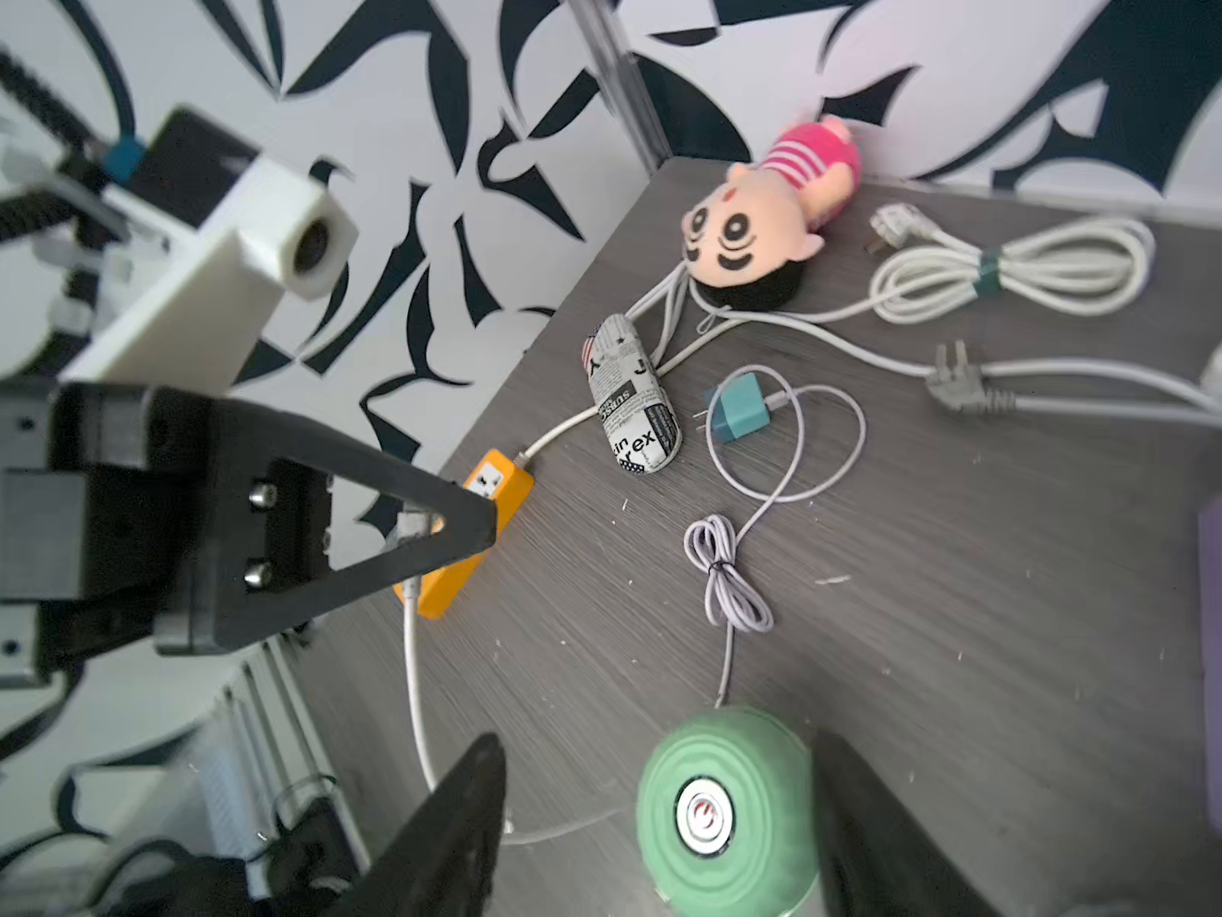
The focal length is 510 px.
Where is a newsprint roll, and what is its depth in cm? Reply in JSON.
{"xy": [632, 396], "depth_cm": 44.8}
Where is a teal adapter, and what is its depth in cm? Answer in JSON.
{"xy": [735, 408], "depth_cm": 41.5}
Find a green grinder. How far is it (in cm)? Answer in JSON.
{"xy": [720, 801], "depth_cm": 22.6}
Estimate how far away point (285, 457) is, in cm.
15.0
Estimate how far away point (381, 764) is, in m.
0.455
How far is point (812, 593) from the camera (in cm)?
35.8
